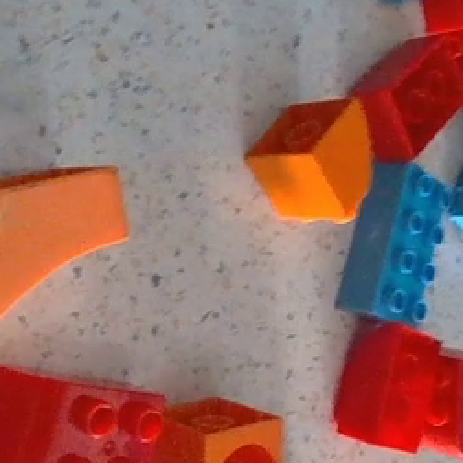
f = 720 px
For someone facing the camera, would it be right to tell them the small orange studded plastic brick near [313, 158] is on their left compared to the blue brick near [390, 272]?
Options: yes | no
Answer: no
If this image were displayed mirrored, would the small orange studded plastic brick near [313, 158] show up on the right or left half?
Options: right | left
Answer: left
